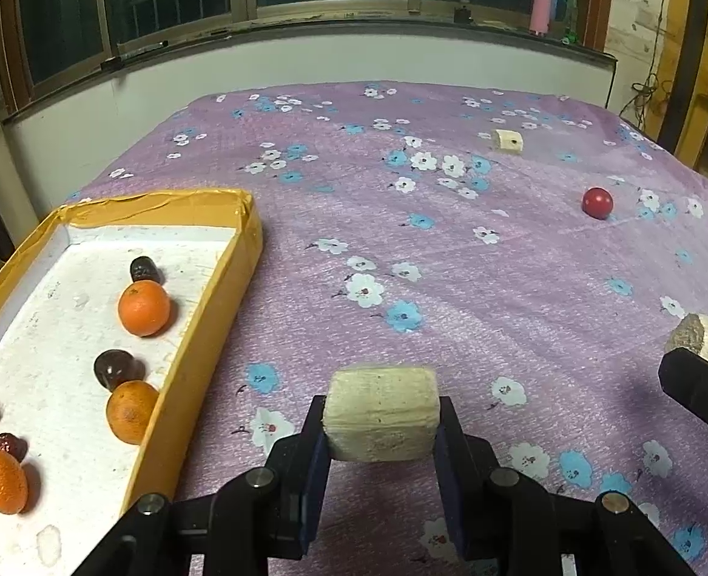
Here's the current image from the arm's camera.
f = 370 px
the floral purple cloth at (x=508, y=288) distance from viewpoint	22 centimeters
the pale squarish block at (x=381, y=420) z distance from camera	9 centimeters
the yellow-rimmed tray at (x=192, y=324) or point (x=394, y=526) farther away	the yellow-rimmed tray at (x=192, y=324)
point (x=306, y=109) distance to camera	48 centimeters
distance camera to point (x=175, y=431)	14 centimeters
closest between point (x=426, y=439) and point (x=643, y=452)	point (x=426, y=439)
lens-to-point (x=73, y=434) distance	15 centimeters
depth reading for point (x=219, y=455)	15 centimeters
